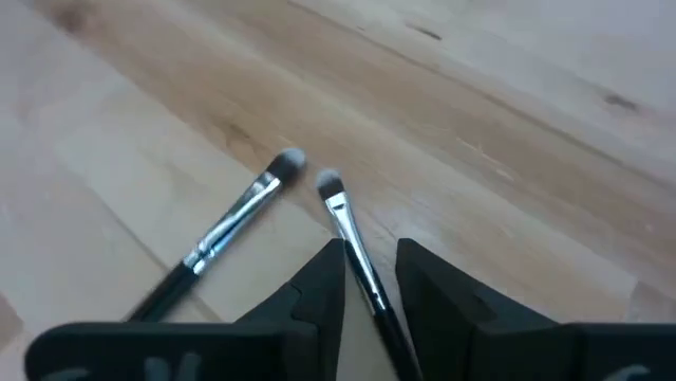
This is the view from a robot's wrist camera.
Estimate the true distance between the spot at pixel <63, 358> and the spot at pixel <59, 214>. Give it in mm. 120 millimeters
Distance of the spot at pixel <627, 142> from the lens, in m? 0.109 meters
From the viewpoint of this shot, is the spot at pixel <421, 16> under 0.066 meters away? Nope
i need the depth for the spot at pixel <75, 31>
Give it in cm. 15.9 centimeters
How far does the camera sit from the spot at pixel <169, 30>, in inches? 6.1 inches
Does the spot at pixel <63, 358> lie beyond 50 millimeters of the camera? Nope
